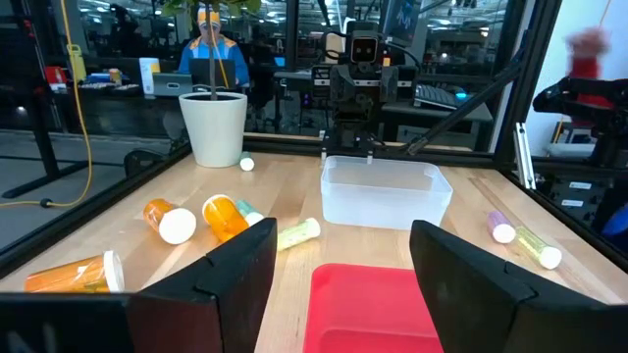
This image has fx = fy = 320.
Prompt: whether pixel (113, 130) is farther from the viewer than pixel (365, 135)
Response: Yep

Prompt: What's the distance to pixel (240, 98) from the camera position, in metres?
Response: 0.661 meters

Prompt: I want the depth gap: how far behind pixel (343, 322) is pixel (383, 76), in metres?
Response: 0.240 meters

Prompt: What's the camera's distance to pixel (184, 75), in metres?
Response: 1.820 meters

Prompt: How far from the camera would you say pixel (405, 296) is, in metres?
Response: 0.281 meters

Prompt: What's the distance between pixel (383, 76) and pixel (240, 98), in metres?
Response: 0.298 meters

